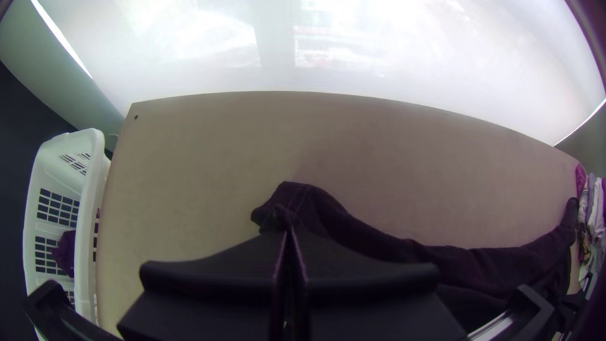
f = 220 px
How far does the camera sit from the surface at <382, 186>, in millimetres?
About 191 millimetres.
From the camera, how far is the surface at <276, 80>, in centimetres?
About 49.3 centimetres.
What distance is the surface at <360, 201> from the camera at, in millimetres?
About 188 millimetres.
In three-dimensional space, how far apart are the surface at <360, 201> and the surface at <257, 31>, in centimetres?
About 37.7 centimetres.
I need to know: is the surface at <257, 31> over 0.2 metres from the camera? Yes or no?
Yes.
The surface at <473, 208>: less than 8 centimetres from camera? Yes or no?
No.
